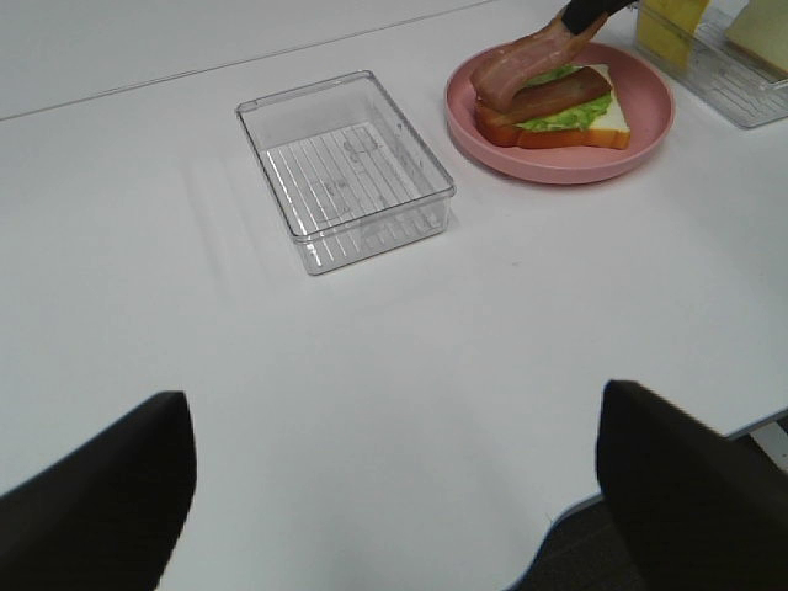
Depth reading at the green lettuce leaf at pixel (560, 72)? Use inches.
Around 23.6 inches.
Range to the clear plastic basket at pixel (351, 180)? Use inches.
Around 21.7 inches.
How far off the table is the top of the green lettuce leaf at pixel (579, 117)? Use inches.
Around 1.2 inches.
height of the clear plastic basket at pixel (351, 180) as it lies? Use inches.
Around 1.9 inches.
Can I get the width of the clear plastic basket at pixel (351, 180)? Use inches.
Around 5.4 inches.
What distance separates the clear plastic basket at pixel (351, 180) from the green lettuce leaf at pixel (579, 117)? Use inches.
Around 8.4 inches.
